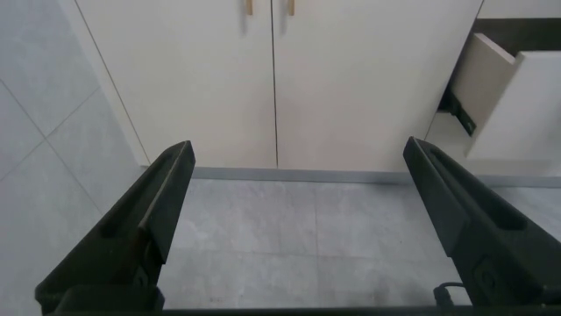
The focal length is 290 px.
Operator: how far behind pixel x=25, y=46, depth-wise, is pixel x=207, y=265? [millimeters]
Robot: 274mm
Operator: Depth estimate for pixel x=153, y=93, please. [millimeters]
Robot: 727mm
Operator: Which is at less depth: pixel x=77, y=92 or the drawer at x=517, y=104?
Robot: the drawer at x=517, y=104
Operator: Taking pixel x=466, y=51 as the reference, how far behind it is pixel x=196, y=240 in depth? [millimeters]
Robot: 215mm
